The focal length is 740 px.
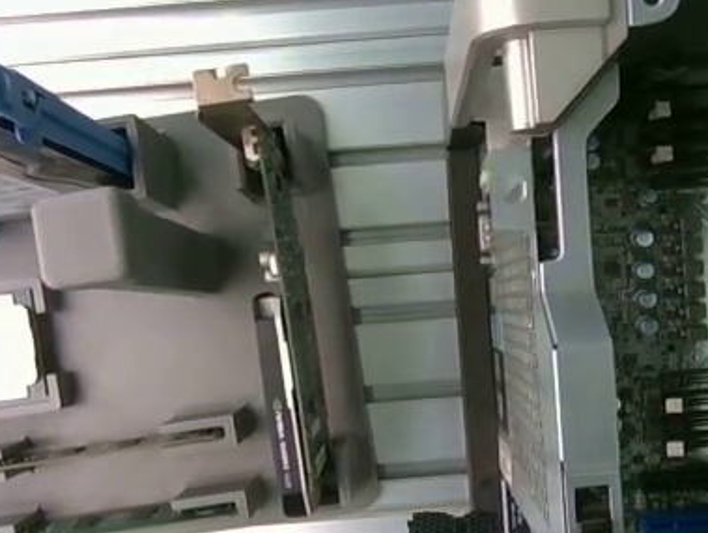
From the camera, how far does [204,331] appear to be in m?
0.366

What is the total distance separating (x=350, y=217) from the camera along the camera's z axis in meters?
0.374

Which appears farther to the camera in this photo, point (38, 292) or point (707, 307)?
point (38, 292)

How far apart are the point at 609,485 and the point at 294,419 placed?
0.438 feet

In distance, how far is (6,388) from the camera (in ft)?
1.180

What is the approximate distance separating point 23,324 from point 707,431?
0.329m

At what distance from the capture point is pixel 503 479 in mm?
341

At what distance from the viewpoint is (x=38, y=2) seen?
392 millimetres

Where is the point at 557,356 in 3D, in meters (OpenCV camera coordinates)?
(0.056, 0.025, 0.197)

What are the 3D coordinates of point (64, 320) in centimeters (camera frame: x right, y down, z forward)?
(-14.1, 2.7, 37.2)

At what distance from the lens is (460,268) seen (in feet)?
1.150

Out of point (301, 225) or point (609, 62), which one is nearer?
point (609, 62)

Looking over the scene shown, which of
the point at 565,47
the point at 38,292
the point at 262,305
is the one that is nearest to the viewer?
the point at 565,47

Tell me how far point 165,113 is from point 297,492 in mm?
203

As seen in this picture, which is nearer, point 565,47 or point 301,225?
point 565,47

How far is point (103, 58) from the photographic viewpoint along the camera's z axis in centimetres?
38.8

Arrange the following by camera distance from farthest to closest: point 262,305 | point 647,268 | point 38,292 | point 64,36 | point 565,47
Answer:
point 64,36 → point 38,292 → point 647,268 → point 262,305 → point 565,47

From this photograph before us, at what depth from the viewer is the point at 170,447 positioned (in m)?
0.358

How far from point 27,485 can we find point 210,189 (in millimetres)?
172

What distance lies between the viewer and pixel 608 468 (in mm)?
195

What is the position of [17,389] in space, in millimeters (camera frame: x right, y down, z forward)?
(-159, 59, 359)

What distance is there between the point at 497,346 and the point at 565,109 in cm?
14.7

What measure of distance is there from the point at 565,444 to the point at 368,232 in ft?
0.639
